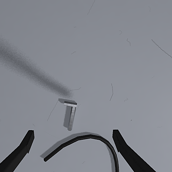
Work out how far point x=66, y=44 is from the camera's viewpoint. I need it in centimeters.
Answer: 18.1 cm
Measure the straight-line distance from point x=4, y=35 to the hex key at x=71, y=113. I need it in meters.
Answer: 0.126 m
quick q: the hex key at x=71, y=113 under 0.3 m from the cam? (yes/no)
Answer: yes
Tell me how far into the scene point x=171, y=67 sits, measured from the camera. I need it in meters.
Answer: 0.193 m
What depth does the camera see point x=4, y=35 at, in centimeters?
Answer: 17.6 cm
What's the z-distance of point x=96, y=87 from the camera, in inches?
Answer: 7.8 in
